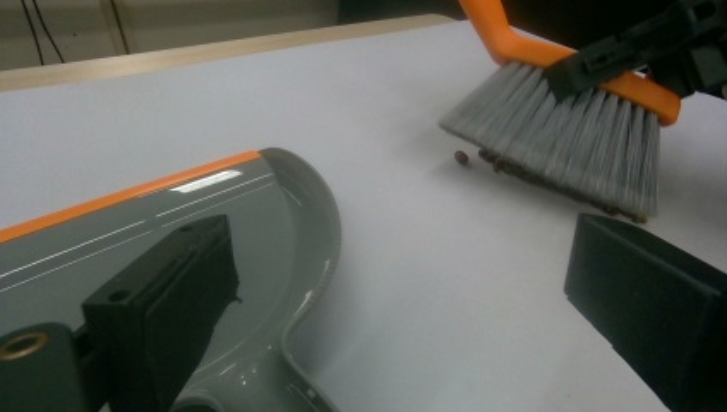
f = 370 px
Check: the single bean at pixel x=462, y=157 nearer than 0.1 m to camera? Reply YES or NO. NO.
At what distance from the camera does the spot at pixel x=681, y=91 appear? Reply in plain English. Roughly 0.220 m from the viewpoint.
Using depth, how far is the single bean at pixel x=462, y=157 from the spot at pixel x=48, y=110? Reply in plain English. Approximately 0.311 m.
